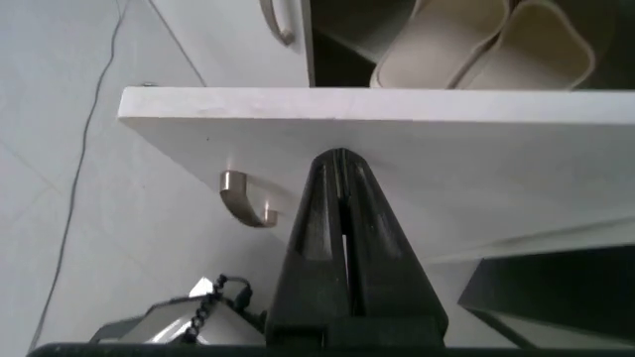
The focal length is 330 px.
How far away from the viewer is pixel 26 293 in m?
0.92

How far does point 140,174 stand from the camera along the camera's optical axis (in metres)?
1.02

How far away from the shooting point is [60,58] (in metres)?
1.19

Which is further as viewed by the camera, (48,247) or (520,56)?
(48,247)

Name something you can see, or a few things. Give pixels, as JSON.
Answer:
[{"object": "handle", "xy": [242, 197]}]

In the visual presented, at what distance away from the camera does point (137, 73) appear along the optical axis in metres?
1.14

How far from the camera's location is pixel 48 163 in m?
1.05

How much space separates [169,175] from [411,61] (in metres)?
0.86

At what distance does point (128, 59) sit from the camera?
3.799 ft

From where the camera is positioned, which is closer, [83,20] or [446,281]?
[446,281]

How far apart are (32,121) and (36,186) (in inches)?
9.71

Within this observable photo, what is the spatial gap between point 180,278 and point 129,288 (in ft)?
0.46

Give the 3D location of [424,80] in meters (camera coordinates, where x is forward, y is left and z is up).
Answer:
(0.369, -0.124, 0.109)

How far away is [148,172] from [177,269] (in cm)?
32.2

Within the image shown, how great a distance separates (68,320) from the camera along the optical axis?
88.9 cm

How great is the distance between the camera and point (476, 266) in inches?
34.71

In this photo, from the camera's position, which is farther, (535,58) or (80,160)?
(80,160)

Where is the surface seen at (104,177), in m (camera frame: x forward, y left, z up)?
(1.031, 0.669, -0.002)
